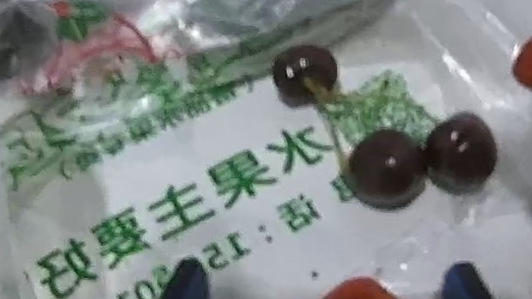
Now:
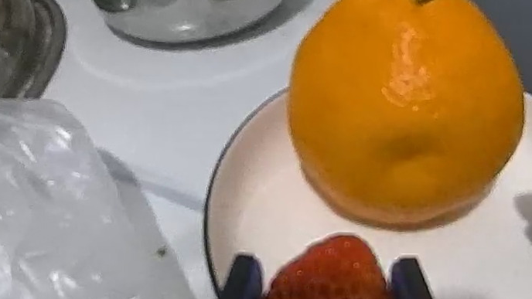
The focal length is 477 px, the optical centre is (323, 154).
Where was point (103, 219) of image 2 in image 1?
out of view
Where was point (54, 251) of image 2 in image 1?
out of view
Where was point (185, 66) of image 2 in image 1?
out of view
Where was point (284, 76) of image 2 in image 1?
out of view
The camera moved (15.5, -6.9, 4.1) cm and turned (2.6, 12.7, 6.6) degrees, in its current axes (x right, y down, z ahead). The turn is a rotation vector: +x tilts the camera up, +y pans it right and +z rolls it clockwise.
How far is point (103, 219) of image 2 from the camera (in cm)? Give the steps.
Match in image 1: out of view, so can't triangulate
Estimated depth ≈ 14.5 cm
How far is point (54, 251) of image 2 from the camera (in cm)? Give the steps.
Match in image 1: out of view, so can't triangulate
Estimated depth ≈ 13.0 cm
